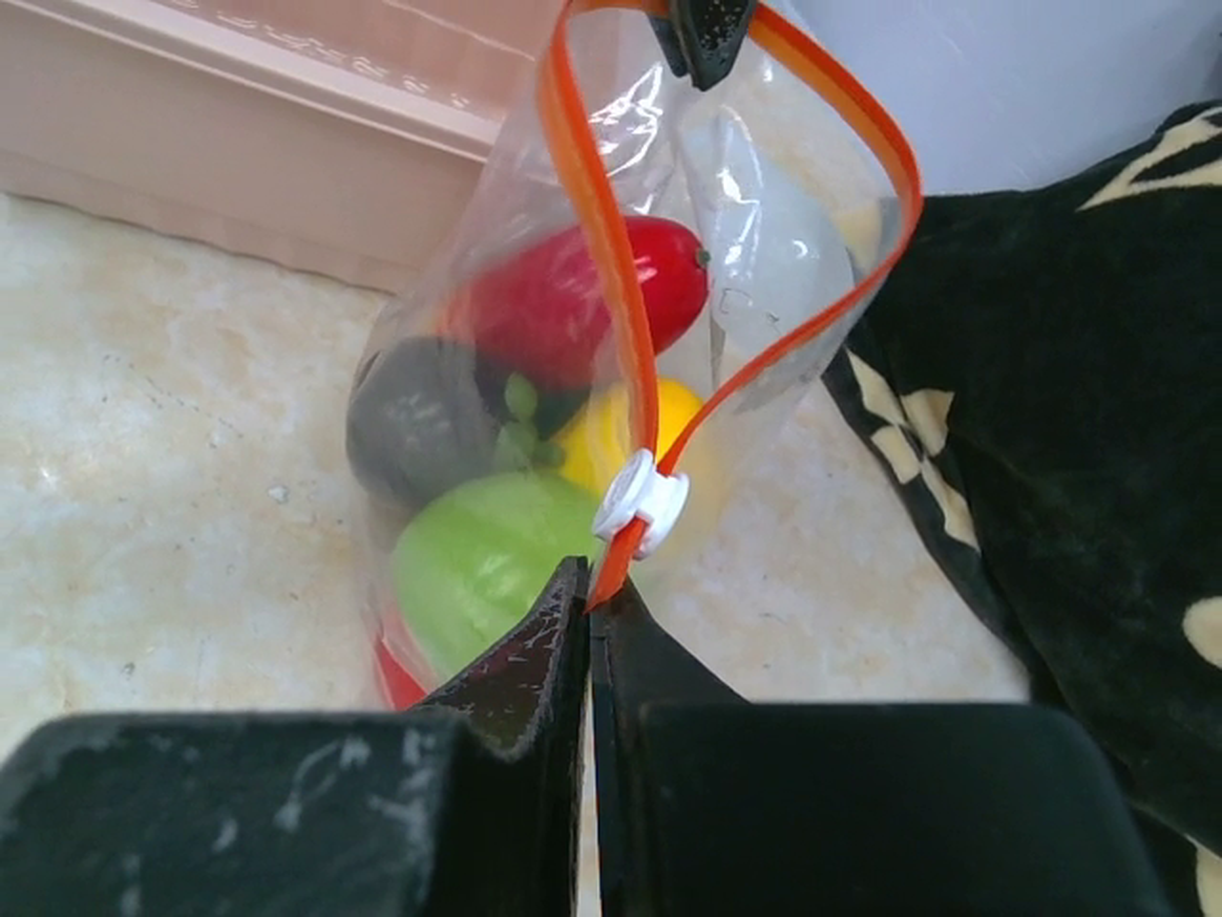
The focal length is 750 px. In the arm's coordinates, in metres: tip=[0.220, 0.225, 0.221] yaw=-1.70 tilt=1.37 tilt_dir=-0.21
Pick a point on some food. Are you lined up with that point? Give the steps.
Food: pixel (472, 562)
Spot straight below the gripper: (592, 566)
Offset right in the image ≈ -0.015 m
Offset up in the image ≈ 0.013 m
Image right, in the arm's axes = (cos(yaw), sin(yaw)) = (cos(-1.70), sin(-1.70)) = (-0.129, -0.992)
Image up, in the arm's axes = (-sin(yaw), cos(yaw)) = (0.992, -0.129)
Move = offset right · image right + offset up · image up = -0.015 · (-0.129, -0.992) + 0.013 · (0.992, -0.129) = (0.015, 0.013) m
Target = tip + move = (0.220, 0.225) + (0.015, 0.013) = (0.235, 0.238) m
Distance to move = √(0.015² + 0.013²) = 0.01985 m
Lined up (within 0.02 m)? 0.01985 < 0.02, so yes
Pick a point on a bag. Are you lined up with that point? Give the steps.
Bag: pixel (669, 253)
Spot straight below the gripper: (592, 566)
Offset right in the image ≈ 0.039 m
Offset up in the image ≈ 0.126 m
Image right, in the arm's axes = (cos(yaw), sin(yaw)) = (cos(-1.70), sin(-1.70)) = (-0.129, -0.992)
Image up, in the arm's axes = (-sin(yaw), cos(yaw)) = (0.992, -0.129)
Move = offset right · image right + offset up · image up = 0.039 · (-0.129, -0.992) + 0.126 · (0.992, -0.129) = (0.120, -0.055) m
Target = tip + move = (0.220, 0.225) + (0.120, -0.055) = (0.340, 0.170) m
Distance to move = √(0.120² + (-0.055)²) = 0.132 m
Lined up (within 0.02 m)? 0.132 ≥ 0.02, so no
